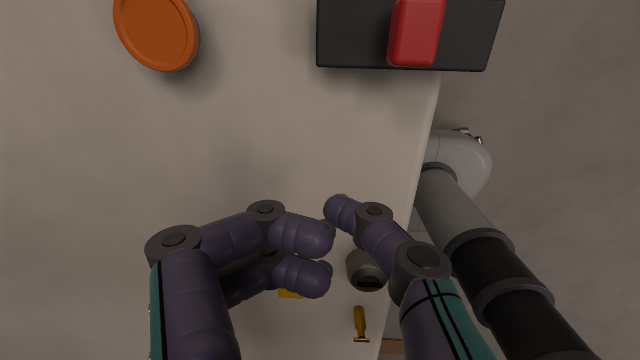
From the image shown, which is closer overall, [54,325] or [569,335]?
[569,335]

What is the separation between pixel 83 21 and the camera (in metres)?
0.224

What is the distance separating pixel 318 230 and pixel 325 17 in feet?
0.624

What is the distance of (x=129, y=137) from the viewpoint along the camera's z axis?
272 millimetres

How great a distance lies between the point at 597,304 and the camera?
58.28 inches

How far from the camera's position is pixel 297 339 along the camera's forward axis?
427 mm

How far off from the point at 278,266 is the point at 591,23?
134.7cm

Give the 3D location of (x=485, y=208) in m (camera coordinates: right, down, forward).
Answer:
(0.797, 0.137, 1.217)

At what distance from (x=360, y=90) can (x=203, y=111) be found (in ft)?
0.518

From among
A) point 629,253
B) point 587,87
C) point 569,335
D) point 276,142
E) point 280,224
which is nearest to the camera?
point 280,224

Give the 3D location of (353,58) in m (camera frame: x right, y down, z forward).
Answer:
(0.027, -0.099, 0.206)

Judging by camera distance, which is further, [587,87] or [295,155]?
[587,87]

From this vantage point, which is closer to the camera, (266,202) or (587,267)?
(266,202)

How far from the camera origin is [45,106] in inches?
10.27

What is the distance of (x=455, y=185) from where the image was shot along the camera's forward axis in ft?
2.435

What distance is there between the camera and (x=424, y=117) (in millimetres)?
248

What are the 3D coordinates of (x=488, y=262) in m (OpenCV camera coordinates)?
(0.330, 0.162, 0.495)

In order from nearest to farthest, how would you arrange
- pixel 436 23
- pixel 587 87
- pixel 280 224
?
pixel 280 224
pixel 436 23
pixel 587 87

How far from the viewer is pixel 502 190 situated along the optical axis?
3.833 feet

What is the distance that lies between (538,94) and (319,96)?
114.1cm

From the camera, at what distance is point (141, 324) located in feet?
1.405

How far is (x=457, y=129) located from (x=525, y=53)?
1.148 ft

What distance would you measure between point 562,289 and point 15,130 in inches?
85.75
